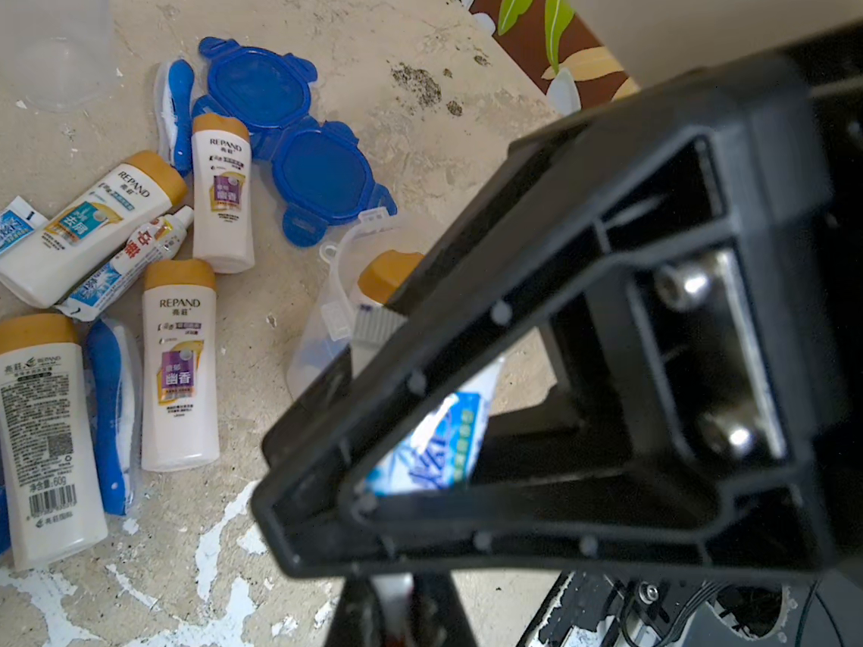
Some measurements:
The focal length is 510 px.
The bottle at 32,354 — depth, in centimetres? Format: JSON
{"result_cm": 27.0}
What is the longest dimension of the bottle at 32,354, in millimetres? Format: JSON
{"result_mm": 119}
